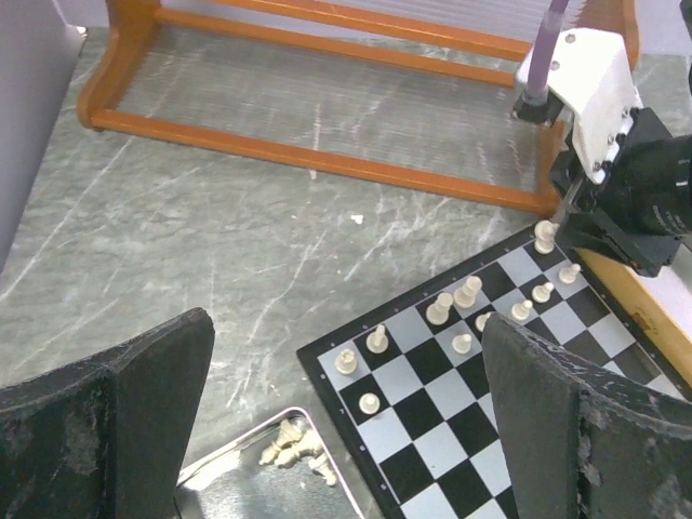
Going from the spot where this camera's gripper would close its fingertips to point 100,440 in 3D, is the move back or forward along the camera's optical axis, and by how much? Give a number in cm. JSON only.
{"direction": "back", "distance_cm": 6.1}

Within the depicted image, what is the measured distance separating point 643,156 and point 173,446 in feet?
0.894

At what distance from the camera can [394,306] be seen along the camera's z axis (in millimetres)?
412

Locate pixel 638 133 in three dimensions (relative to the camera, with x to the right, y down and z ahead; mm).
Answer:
(172, -74, 265)

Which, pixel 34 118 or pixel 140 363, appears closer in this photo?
pixel 140 363

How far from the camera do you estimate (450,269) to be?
432 mm

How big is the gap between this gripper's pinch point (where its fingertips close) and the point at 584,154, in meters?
0.183

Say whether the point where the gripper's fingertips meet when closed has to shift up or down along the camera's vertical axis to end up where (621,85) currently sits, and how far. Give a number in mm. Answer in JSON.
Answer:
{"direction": "up", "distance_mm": 114}

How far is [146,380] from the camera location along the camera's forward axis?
0.106 m

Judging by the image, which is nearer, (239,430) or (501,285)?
(239,430)

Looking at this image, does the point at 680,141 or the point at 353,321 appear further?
the point at 353,321

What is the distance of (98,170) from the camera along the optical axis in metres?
0.484

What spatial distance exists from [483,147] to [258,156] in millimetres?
246

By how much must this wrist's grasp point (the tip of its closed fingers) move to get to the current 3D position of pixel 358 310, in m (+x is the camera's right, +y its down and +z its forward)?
(0.012, 0.028, 0.277)

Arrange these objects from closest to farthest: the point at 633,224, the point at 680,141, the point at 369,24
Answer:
the point at 680,141 → the point at 633,224 → the point at 369,24

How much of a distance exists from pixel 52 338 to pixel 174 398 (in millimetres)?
352

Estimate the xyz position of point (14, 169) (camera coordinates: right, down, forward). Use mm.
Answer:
(-336, -92, 485)

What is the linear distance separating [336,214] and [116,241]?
0.211 m

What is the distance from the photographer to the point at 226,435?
0.375m

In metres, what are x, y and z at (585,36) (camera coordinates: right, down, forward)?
(0.126, -0.117, 0.239)

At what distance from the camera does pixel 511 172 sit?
504 mm

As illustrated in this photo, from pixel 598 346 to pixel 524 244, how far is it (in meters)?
0.113

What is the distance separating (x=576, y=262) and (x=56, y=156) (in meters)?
0.534

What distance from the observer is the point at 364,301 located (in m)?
0.431

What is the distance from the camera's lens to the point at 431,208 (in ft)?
1.575

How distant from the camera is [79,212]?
1.514 ft

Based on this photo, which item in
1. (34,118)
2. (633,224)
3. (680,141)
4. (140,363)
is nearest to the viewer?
(140,363)
